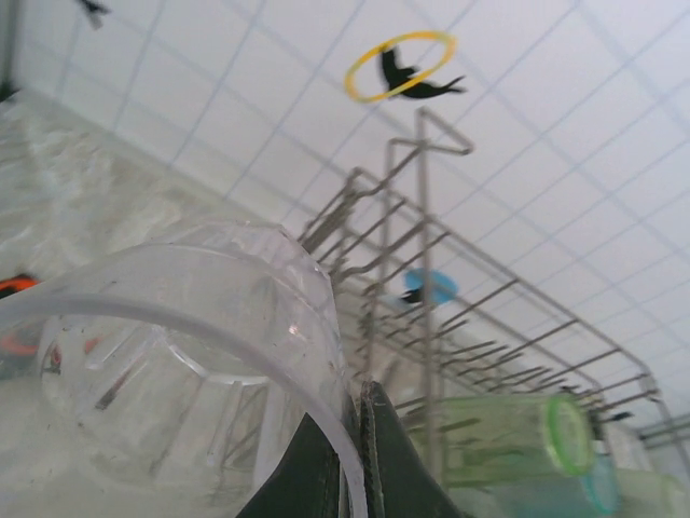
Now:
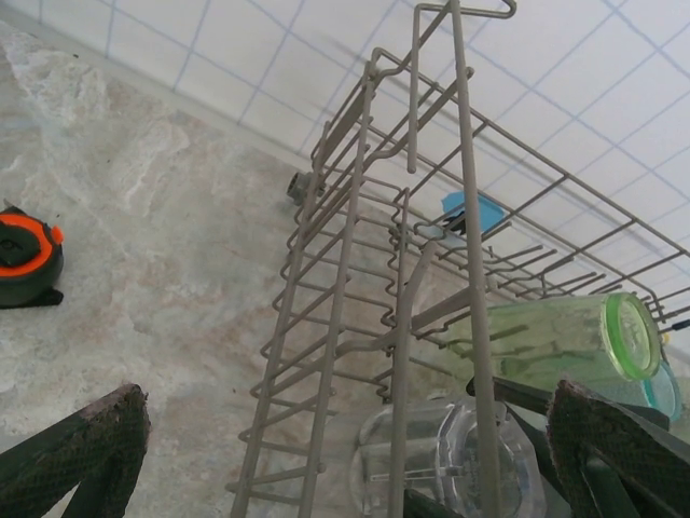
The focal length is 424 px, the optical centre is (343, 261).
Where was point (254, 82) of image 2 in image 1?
[243, 167]
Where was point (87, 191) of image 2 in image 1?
[88, 258]
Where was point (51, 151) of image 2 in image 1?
[58, 221]
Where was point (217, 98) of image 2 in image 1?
[207, 177]
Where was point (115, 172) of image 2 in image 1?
[114, 241]
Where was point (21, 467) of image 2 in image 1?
on the gripper
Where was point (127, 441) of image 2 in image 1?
on the gripper
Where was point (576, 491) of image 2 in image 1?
on the gripper
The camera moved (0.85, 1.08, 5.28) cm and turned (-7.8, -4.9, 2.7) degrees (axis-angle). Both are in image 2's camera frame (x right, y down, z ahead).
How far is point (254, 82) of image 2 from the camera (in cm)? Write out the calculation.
Match in image 1: (243, 167)
Lens distortion: small
With the camera's turn undone = (243, 167) rotated by (7.8, 4.9, -2.7) degrees = (272, 111)
Shift in y = 111 - 82 = 29 px
Pixels from centre = 111 - 261 = -150 px
Depth = (focal length * move down - pixels from centre * move ahead) / shift = (424 * 1.08 - (-150) * 5.28) / 29 = (457.92 - (-792)) / 29 = 1249.92 / 29 = 43.1 cm
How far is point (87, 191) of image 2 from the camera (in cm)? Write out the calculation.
Match in image 1: (88, 258)
Lens distortion: small
With the camera's turn undone = (88, 258) rotated by (7.8, 4.9, -2.7) degrees = (132, 212)
Shift in x = 132 - 87 = 45 px
Pixels from centre = 132 - 343 = -211 px
Depth = (focal length * move right - pixels from centre * move ahead) / shift = (424 * 0.85 - (-211) * 5.28) / 45 = (360.4 - (-1114.08)) / 45 = 1474.48 / 45 = 32.8 cm
